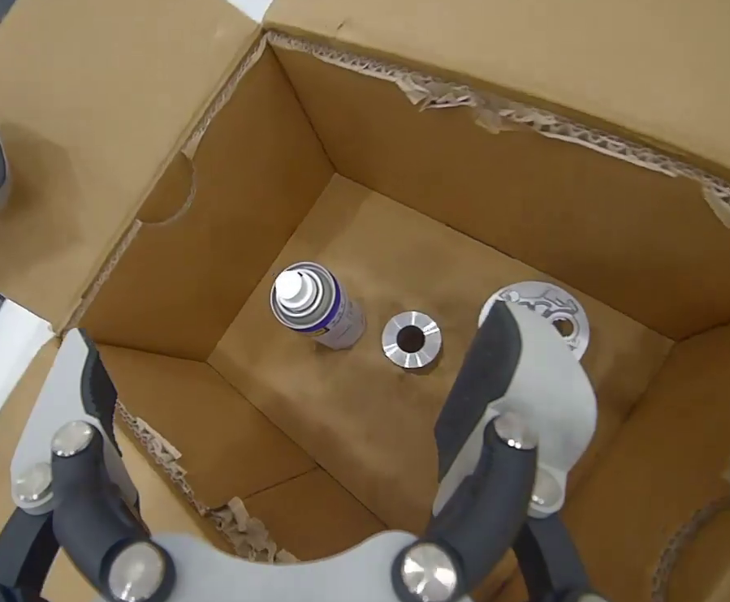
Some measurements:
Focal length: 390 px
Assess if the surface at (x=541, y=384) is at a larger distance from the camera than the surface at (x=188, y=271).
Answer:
no
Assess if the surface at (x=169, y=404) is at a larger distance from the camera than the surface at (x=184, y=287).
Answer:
no
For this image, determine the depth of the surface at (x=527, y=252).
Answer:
About 0.294 metres.
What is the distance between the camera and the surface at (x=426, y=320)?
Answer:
0.268 metres.
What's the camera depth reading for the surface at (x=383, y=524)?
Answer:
The depth is 0.290 metres.
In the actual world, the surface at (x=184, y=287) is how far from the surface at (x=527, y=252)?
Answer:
roughly 0.249 metres
